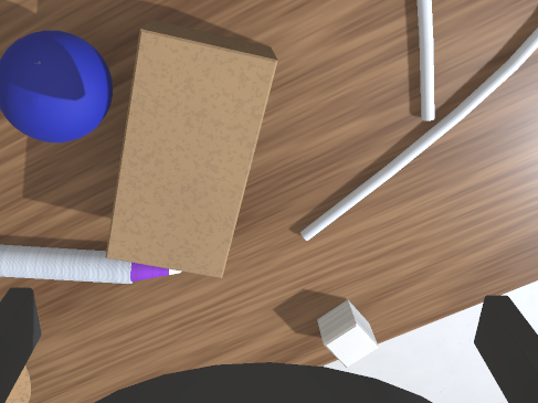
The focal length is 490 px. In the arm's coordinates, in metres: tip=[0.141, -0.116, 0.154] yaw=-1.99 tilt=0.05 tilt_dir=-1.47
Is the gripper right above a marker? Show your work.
Marker: at (14, 262)
Going straight down, the gripper lands at: (245, 174)
Gap right in the image ~ -0.105 m
Gap up in the image ~ -0.051 m
Image right, in the arm's axes = (cos(yaw), sin(yaw)) = (cos(-1.99), sin(-1.99)) = (-0.407, -0.913)
Image up, in the arm's axes = (-sin(yaw), cos(yaw)) = (0.913, -0.407)
Move = gap right * image right + gap up * image up = -0.105 * (-0.407, -0.913) + (-0.051) * (0.913, -0.407) = (-0.004, 0.117) m
New position = tip + move = (0.141, -0.116) + (-0.004, 0.117) = (0.137, 0.001) m
Distance to move = sqrt((-0.004)**2 + 0.117**2) = 0.117 m
Lined up (within 0.02 m)? 0.117 >= 0.02, so no
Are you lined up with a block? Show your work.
Block: at (347, 333)
Going straight down, the gripper lands at: (245, 174)
Gap right in the image ~ 0.050 m
Gap up in the image ~ -0.090 m
Image right, in the arm's axes = (cos(yaw), sin(yaw)) = (cos(-1.99), sin(-1.99)) = (-0.407, -0.913)
Image up, in the arm's axes = (-sin(yaw), cos(yaw)) = (0.913, -0.407)
Move = gap right * image right + gap up * image up = 0.050 * (-0.407, -0.913) + (-0.090) * (0.913, -0.407) = (-0.103, -0.009) m
New position = tip + move = (0.141, -0.116) + (-0.103, -0.009) = (0.038, -0.125) m
Distance to move = sqrt((-0.103)**2 + (-0.009)**2) = 0.103 m
Lined up (within 0.02 m)? 0.103 >= 0.02, so no
